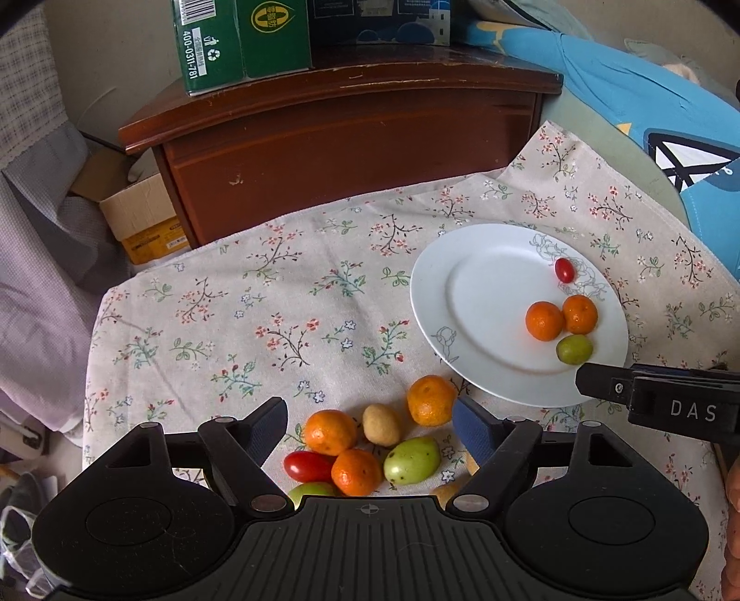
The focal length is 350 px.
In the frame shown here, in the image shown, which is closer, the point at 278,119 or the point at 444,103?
the point at 278,119

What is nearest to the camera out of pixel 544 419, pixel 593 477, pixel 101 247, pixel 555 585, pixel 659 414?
pixel 555 585

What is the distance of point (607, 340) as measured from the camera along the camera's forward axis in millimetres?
248

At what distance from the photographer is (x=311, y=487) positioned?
181 millimetres

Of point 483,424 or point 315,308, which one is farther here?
point 315,308

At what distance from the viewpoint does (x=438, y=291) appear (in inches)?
11.29

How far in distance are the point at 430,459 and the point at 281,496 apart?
0.14m

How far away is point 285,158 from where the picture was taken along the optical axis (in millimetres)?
314

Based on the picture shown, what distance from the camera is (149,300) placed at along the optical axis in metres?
0.31

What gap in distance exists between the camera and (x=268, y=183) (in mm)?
328

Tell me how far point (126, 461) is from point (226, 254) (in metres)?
0.30

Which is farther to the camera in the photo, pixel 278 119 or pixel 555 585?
pixel 278 119

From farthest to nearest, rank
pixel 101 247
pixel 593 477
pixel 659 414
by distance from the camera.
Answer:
pixel 101 247, pixel 659 414, pixel 593 477

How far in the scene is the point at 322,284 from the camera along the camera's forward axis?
306 millimetres

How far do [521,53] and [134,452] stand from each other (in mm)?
565

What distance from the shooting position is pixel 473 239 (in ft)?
1.08

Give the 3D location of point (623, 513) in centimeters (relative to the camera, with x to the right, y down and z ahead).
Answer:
(5.0, 3.9, 4.7)

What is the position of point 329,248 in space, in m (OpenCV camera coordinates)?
(-0.042, -0.070, 0.337)

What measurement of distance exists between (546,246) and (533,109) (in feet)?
0.66

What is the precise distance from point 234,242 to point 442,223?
0.726ft

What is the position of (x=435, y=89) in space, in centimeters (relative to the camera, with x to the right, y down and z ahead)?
(6.8, -24.1, 30.0)

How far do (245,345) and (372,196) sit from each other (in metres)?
0.22

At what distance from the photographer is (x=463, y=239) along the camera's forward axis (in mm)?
326
